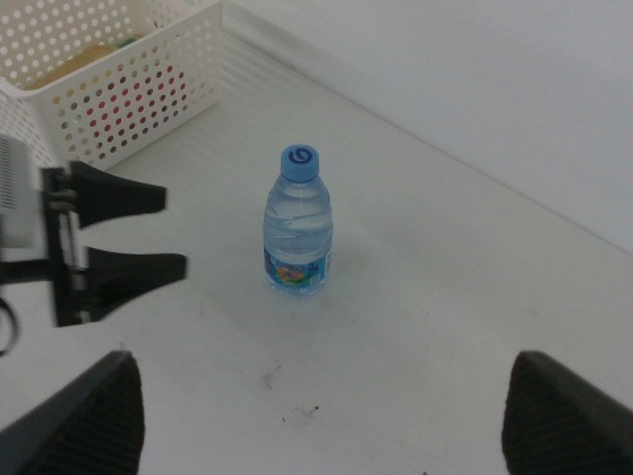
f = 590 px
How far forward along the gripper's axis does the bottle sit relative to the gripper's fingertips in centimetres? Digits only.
37.5
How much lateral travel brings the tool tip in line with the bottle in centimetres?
left 0.3
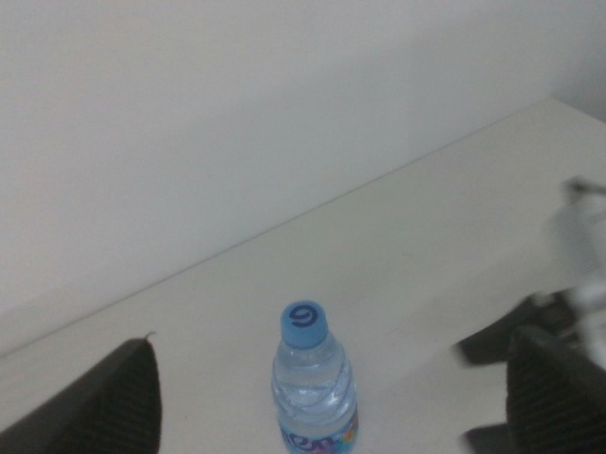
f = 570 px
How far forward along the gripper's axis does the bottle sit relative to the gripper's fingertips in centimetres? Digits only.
22.4
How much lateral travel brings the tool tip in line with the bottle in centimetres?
left 0.7
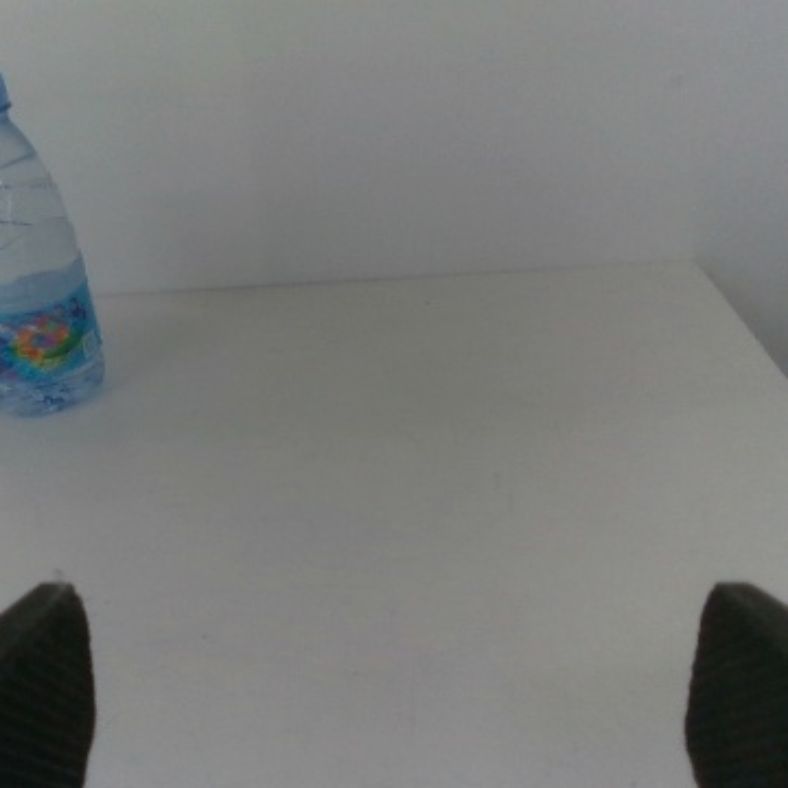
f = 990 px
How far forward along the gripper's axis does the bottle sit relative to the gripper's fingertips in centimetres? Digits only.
36.8
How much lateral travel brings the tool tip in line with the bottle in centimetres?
left 16.4
